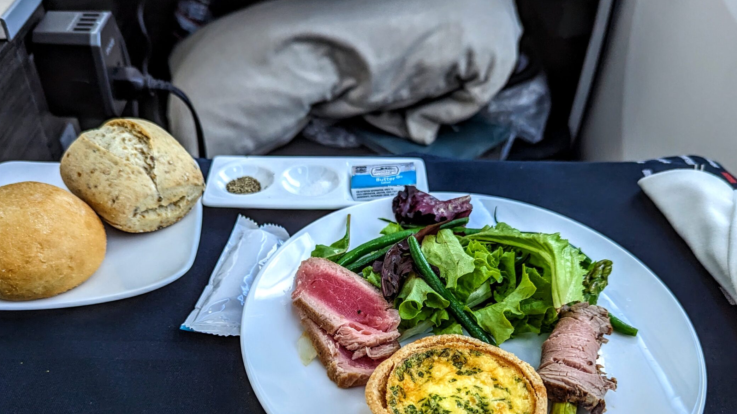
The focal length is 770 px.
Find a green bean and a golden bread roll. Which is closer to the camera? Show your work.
Green bean: pixel (388, 241), depth ≈ 42.4 cm
Golden bread roll: pixel (29, 241), depth ≈ 37.3 cm
Comparison: 37.3 < 42.4
Answer: golden bread roll
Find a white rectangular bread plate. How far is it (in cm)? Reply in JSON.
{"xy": [112, 275], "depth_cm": 40.8}
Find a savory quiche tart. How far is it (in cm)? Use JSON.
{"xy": [457, 407], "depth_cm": 33.5}
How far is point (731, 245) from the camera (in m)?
0.419
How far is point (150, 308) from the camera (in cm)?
40.2
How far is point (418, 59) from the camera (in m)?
0.581
